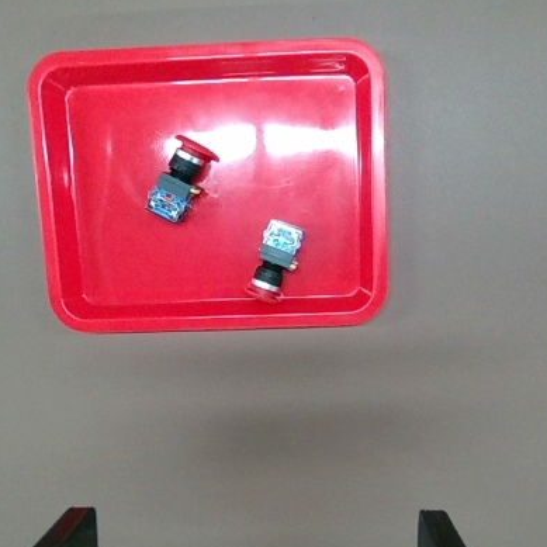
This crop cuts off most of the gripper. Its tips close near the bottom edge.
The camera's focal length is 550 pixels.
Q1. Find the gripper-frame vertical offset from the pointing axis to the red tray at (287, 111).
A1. 22.8 centimeters up

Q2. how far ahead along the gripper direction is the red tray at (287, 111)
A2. roughly 38.7 centimeters

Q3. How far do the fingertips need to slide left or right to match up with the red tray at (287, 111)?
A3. 0.3 centimeters right

